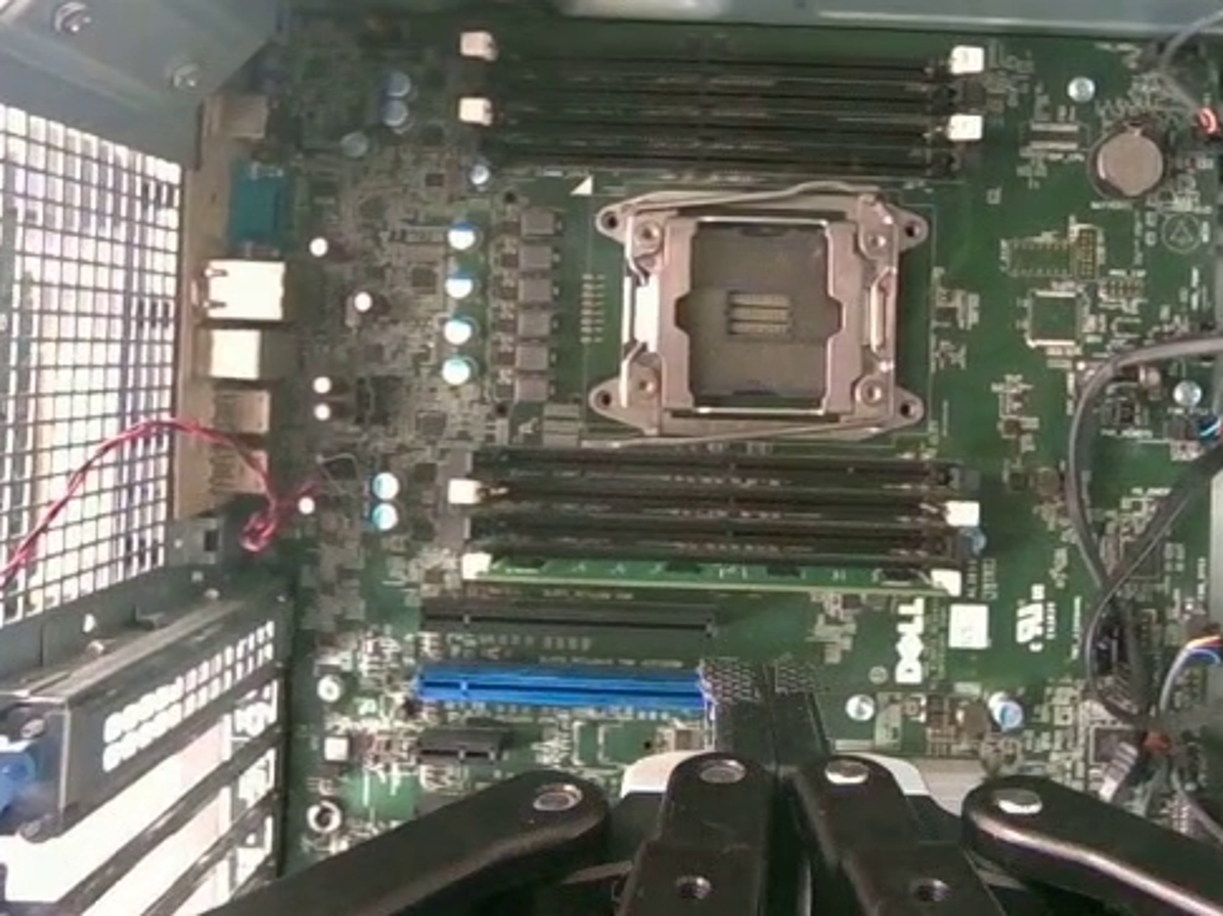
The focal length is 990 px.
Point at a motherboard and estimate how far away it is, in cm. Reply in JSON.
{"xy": [703, 330], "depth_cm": 30.6}
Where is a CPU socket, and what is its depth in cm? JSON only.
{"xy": [758, 305], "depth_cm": 30.7}
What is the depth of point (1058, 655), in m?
0.305
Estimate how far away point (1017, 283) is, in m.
0.309
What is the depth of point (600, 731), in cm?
30.7
